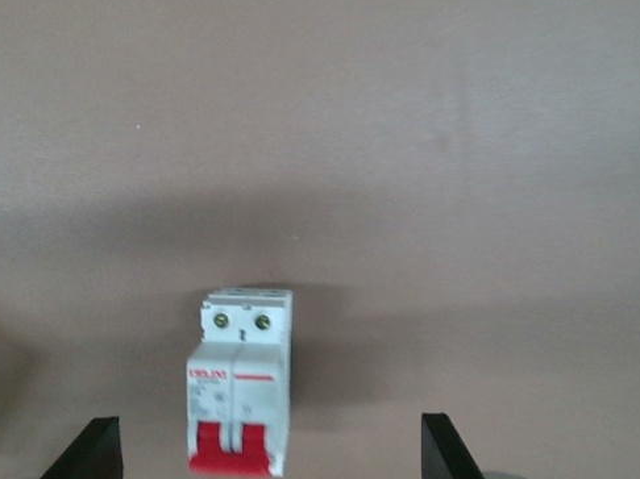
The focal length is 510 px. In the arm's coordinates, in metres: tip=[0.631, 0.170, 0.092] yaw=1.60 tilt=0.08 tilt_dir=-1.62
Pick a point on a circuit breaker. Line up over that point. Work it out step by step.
Circuit breaker: pixel (239, 369)
Spot straight below the gripper: (283, 378)
Offset right in the image ≈ -0.017 m
Offset up in the image ≈ 0.004 m
Image right, in the arm's axes = (cos(yaw), sin(yaw)) = (cos(1.60), sin(1.60)) = (-0.029, 1.000)
Image up, in the arm's axes = (-sin(yaw), cos(yaw)) = (-1.000, -0.029)
Move = offset right · image right + offset up · image up = -0.017 · (-0.029, 1.000) + 0.004 · (-1.000, -0.029) = (-0.004, -0.017) m
New position = tip + move = (0.631, 0.170) + (-0.004, -0.017) = (0.627, 0.153) m
Length of the move = √((-0.004)² + (-0.017)²) = 0.017 m
Lined up before moving (within 0.02 m)? 0.017 < 0.02, so yes
